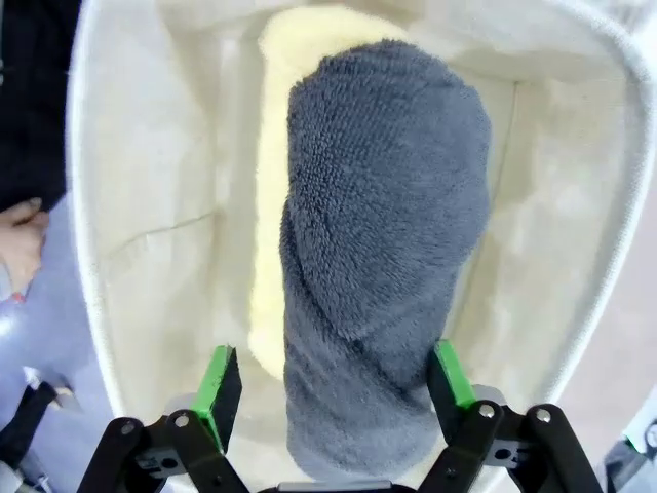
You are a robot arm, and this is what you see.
is the dark grey terry roll seen at <381, 257> behind the point at <144, 377> depth-wise
Write 1 for yes and 0 for no.
0
How long would a straight line from the point at <124, 223> to the dark grey terry roll seen at <381, 257> be?
4.8 in.
Estimate how far the point at <165, 197> lies from the point at <353, 205> in the physical scene.
4.9 in.
The point at <394, 19> vs the point at <493, 362>: is the first one nearer the camera? Write 1 for yes and 0 for no.
1
Estimate, in the real 3D scene, the distance from the point at <493, 362> to the point at <144, 377>.
8.4 in.
Say whether the point at <353, 205> sits closer to the lens than the point at <165, 197> does. Write 1 for yes and 0 for no.
1
From the camera's point of view, which is nearer: the point at <429, 262> or the point at <124, 223>?
The point at <429, 262>.
